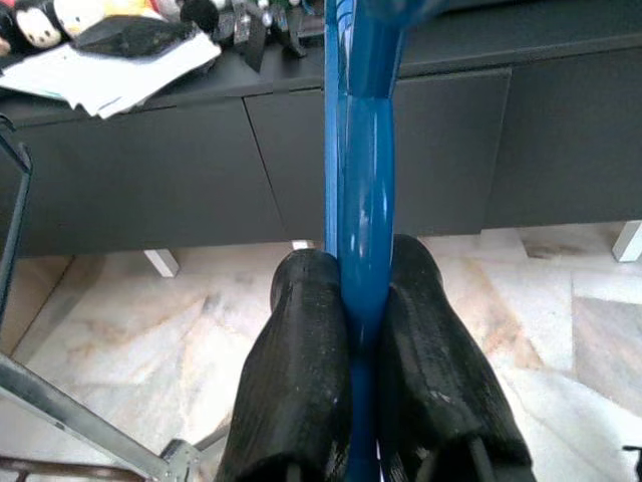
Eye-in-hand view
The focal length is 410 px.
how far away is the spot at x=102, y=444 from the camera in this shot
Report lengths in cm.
About 38.7 cm

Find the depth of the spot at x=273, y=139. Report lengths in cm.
About 63.6 cm

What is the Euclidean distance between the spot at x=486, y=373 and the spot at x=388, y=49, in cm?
About 5.1 cm

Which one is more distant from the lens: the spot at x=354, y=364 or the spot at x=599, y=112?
The spot at x=599, y=112

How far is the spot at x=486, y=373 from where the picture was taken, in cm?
About 6.0 cm

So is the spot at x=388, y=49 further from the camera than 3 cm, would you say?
Yes

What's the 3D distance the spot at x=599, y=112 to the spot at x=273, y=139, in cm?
About 46.7 cm

